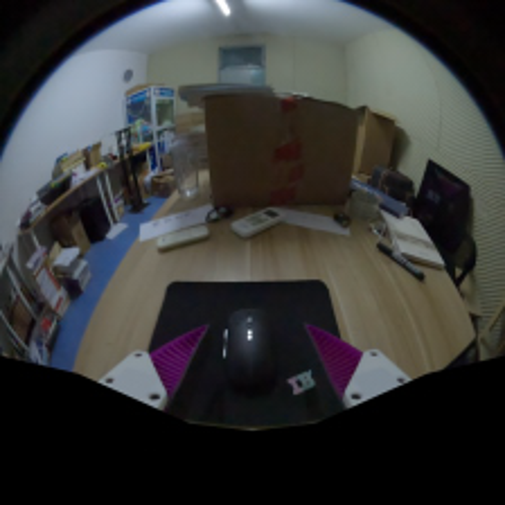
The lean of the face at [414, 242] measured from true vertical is 88°.
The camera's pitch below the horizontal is 39°.
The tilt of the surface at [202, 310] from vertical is 89°.
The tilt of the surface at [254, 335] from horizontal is 11°.
